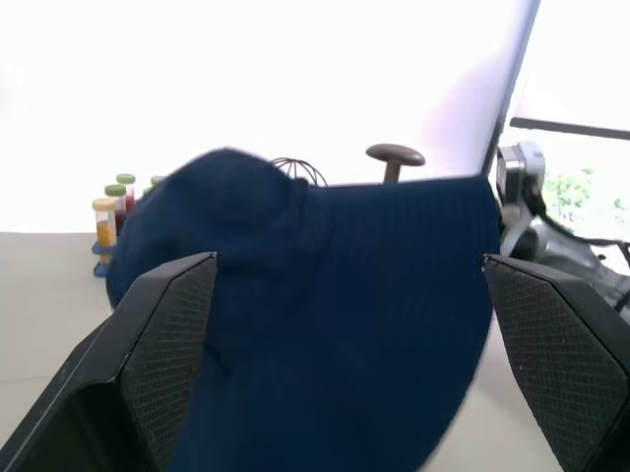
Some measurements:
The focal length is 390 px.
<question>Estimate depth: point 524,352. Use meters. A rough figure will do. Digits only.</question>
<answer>0.09</answer>
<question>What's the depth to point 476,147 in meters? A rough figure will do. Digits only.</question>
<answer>0.96</answer>
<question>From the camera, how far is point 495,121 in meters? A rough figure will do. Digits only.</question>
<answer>0.94</answer>
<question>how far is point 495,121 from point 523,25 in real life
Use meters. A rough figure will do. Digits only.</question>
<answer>0.22</answer>
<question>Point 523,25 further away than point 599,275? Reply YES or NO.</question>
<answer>YES</answer>
